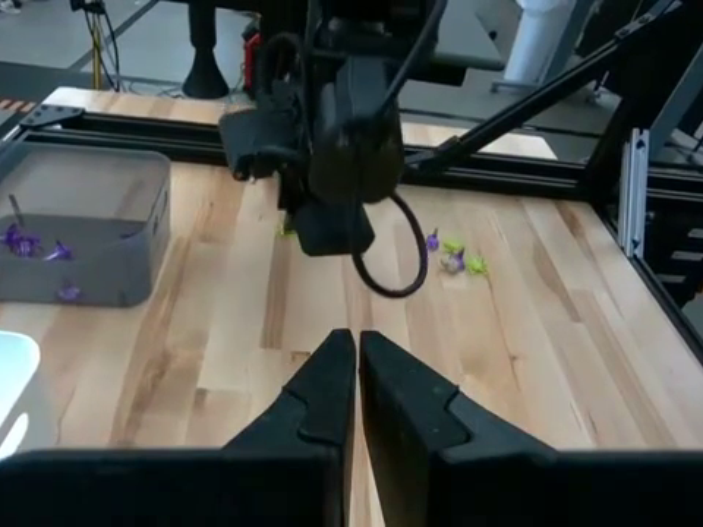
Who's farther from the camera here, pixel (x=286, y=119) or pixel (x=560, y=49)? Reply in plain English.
For pixel (x=286, y=119) versus pixel (x=560, y=49), the deeper object is pixel (x=560, y=49).

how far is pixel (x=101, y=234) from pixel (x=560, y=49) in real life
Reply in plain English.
Between pixel (x=560, y=49) and pixel (x=101, y=234), the distance is 3.362 m.

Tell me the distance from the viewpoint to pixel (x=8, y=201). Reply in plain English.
The camera sees pixel (x=8, y=201) at a depth of 0.459 m.

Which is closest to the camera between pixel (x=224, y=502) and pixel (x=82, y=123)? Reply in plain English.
Of the two, pixel (x=224, y=502) and pixel (x=82, y=123), the one nearest the camera is pixel (x=224, y=502).

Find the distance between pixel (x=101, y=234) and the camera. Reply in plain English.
Along the camera's viewing axis, pixel (x=101, y=234) is 0.460 m out.

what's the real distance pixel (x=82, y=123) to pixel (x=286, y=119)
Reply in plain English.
The distance separating pixel (x=82, y=123) and pixel (x=286, y=119) is roughly 0.372 m.

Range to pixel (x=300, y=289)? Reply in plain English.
By my estimate, pixel (x=300, y=289) is 0.450 m from the camera.

